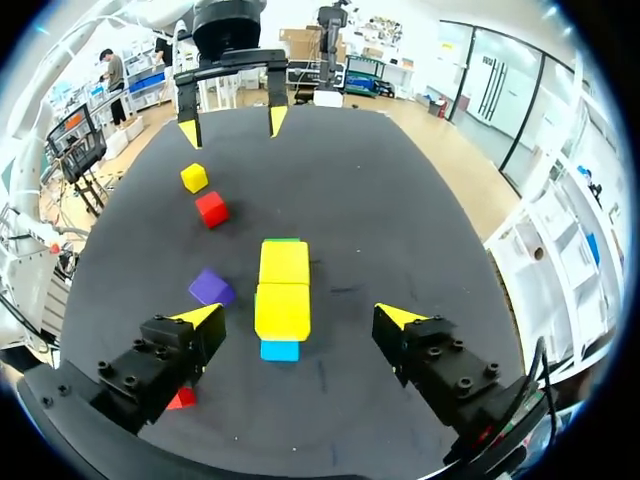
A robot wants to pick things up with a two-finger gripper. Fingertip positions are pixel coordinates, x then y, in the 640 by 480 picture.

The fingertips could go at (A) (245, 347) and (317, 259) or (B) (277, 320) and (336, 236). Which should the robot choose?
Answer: A

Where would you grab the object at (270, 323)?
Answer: [[248, 297], [320, 299]]

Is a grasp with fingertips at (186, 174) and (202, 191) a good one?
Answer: Yes

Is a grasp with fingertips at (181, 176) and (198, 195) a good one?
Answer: Yes

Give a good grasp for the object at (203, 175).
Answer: [[179, 188], [212, 174]]

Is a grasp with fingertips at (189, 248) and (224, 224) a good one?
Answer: No

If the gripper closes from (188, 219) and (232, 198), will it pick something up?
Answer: Yes

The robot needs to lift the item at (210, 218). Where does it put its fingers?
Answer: [[196, 224], [230, 204]]

